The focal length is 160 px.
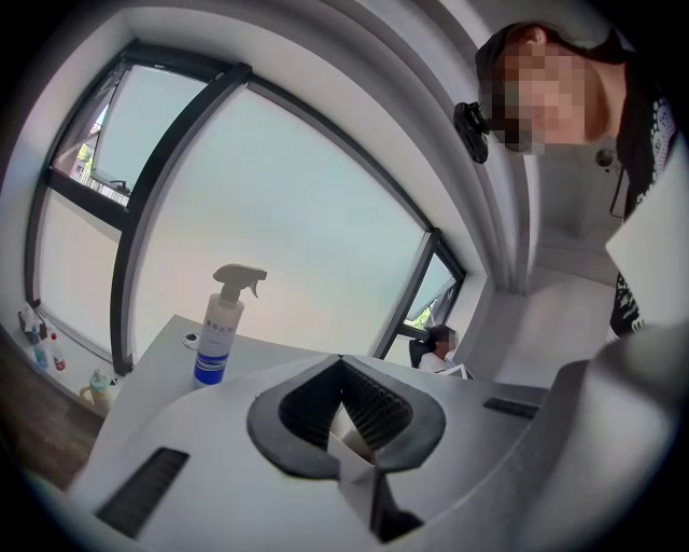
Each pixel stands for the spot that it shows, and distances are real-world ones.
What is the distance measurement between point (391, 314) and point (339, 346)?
1.554 feet

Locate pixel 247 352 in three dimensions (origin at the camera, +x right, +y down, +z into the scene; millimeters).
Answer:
(-257, 206, 389)

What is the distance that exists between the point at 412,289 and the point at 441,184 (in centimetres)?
74.7

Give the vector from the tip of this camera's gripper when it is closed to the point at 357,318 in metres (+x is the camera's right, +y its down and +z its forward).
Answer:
(0.113, 0.229, 0.981)

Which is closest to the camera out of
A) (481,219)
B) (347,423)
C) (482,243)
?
(347,423)

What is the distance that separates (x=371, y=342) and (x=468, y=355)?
1.796 metres

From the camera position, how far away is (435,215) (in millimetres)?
1032

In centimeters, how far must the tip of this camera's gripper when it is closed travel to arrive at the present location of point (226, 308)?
22.1

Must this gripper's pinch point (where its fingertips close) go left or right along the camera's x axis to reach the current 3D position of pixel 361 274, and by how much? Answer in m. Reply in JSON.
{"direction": "right", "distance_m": 0.124}

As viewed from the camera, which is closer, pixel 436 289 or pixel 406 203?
pixel 406 203

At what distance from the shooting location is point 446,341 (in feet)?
3.529

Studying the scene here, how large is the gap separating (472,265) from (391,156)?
1387 mm

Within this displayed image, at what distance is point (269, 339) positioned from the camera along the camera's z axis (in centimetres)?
82.3

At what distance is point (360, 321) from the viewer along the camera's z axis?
3.641ft

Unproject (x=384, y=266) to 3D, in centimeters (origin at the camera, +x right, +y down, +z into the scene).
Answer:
(31.0, -7.4, 110.7)

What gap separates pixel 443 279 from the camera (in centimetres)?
167.8

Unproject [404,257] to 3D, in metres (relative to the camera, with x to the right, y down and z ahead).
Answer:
(0.488, -0.155, 1.187)

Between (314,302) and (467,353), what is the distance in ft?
7.405

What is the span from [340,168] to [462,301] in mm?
1789

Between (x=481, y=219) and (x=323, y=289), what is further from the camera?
(x=481, y=219)

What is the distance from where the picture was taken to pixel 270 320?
805 mm

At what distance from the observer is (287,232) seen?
754 millimetres

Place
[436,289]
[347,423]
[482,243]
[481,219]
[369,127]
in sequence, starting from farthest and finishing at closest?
[436,289] → [482,243] → [481,219] → [369,127] → [347,423]

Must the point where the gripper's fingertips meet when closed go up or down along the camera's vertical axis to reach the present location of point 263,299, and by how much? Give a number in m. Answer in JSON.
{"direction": "down", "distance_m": 0.055}

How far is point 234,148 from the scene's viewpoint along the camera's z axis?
0.541 m

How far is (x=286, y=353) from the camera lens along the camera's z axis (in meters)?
0.488

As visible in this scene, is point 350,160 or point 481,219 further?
point 481,219
